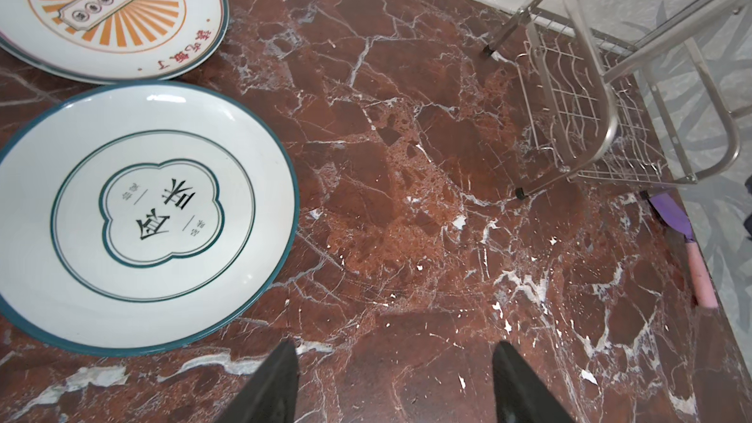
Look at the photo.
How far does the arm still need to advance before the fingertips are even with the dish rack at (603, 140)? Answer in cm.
26

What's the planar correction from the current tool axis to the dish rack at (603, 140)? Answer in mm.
220 right, 31 down

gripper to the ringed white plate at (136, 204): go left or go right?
left

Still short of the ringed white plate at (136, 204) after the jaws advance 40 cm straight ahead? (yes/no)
No

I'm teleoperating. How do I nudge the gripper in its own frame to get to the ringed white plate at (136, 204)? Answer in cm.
21 left, 4 down, 16 forward

